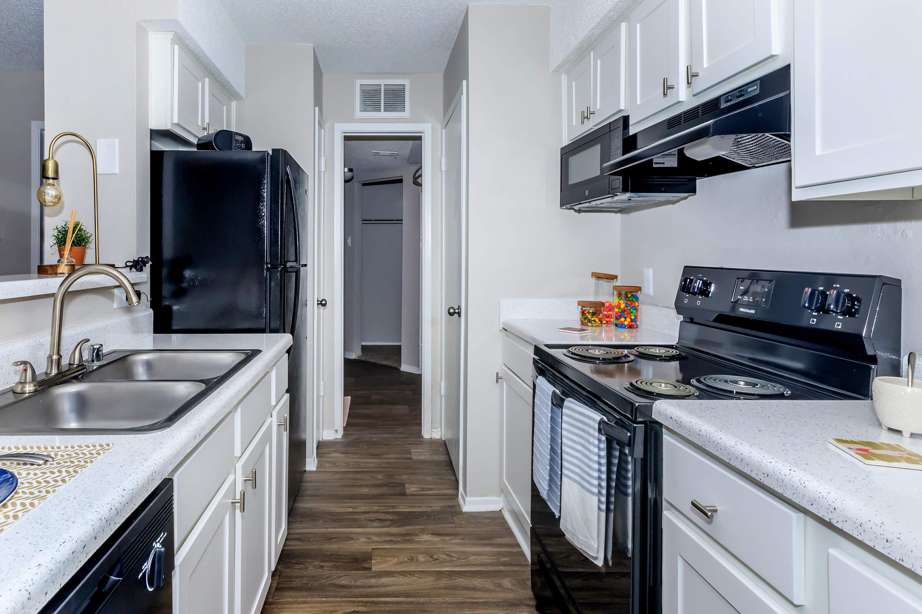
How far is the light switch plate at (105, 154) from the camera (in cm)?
218.4
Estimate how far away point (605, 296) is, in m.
2.781
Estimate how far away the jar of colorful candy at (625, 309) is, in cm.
251.2
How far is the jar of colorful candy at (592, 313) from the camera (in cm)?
256.6
